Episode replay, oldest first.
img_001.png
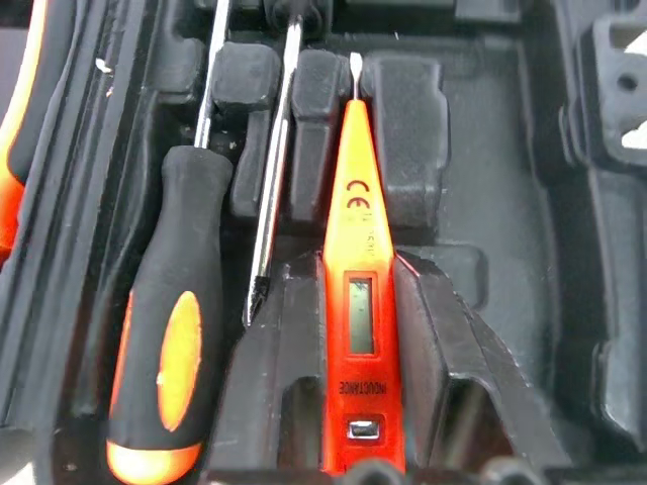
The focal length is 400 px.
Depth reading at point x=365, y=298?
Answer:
3.4 inches from the camera.
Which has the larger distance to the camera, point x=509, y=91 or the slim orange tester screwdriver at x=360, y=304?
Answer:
Point x=509, y=91 is farther.
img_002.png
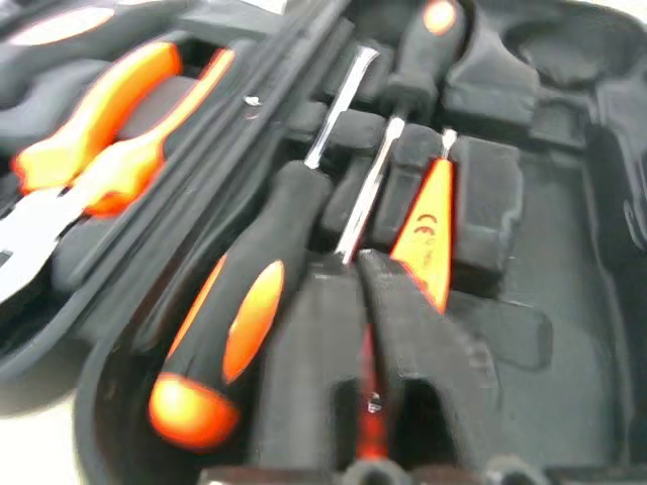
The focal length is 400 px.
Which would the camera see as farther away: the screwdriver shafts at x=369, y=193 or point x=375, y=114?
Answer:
Point x=375, y=114, it's more distant.
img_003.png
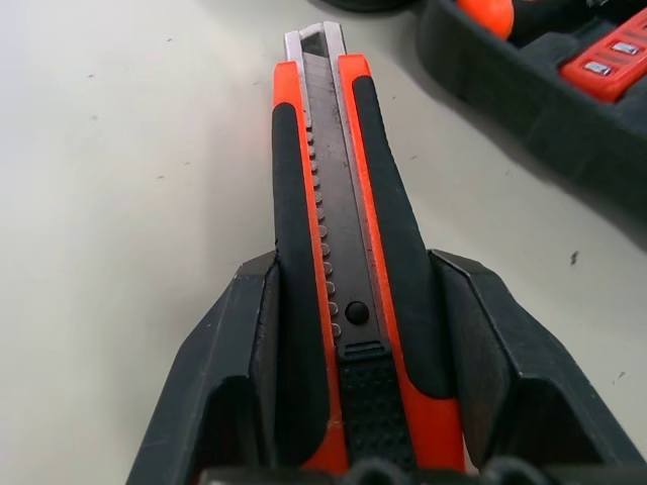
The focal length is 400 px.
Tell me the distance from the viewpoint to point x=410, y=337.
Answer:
It's roughly 3.1 inches from the lens.
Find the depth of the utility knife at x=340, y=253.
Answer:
That's 3.6 inches.
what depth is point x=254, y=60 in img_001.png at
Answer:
It's roughly 4.4 inches from the lens.
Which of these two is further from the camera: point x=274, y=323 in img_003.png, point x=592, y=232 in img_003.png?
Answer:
It would be point x=592, y=232 in img_003.png.
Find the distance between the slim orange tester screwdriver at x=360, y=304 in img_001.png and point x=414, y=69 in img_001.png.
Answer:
About 2.7 inches, straight-line.
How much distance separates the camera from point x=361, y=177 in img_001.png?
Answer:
Close to 3.8 inches.
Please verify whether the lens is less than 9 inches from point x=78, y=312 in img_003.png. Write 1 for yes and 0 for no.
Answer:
1
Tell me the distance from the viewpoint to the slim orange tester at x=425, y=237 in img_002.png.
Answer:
The depth is 4.5 inches.
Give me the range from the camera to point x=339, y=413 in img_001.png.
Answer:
Approximately 3.2 inches.
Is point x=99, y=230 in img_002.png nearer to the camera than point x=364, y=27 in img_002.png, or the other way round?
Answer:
Looks like point x=99, y=230 in img_002.png.
